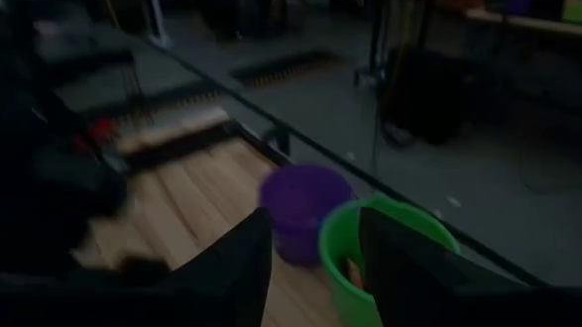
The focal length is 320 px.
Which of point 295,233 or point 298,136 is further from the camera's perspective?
point 298,136

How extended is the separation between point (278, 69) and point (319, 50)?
2.828 ft

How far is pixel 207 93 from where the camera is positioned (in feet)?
10.311

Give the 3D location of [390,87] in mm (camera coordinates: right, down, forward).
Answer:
(749, -574, 2456)

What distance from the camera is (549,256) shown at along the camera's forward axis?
1.545 meters

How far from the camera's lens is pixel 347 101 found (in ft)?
9.797

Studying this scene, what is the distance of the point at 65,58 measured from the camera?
0.964 meters

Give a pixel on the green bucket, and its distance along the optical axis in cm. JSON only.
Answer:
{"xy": [341, 286], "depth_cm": 35.1}

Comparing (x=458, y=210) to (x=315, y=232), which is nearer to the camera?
(x=315, y=232)

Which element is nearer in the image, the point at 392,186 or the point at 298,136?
the point at 392,186

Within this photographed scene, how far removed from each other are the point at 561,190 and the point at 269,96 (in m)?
2.299

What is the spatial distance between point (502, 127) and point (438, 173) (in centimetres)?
92.8

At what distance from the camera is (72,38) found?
3.652 ft

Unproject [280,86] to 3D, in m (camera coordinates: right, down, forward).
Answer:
(-0.111, -0.775, 3.278)

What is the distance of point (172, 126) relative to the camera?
89.2cm

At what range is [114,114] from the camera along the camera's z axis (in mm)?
2765

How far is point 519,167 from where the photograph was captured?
6.955 feet

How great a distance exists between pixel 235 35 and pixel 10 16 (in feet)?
15.772
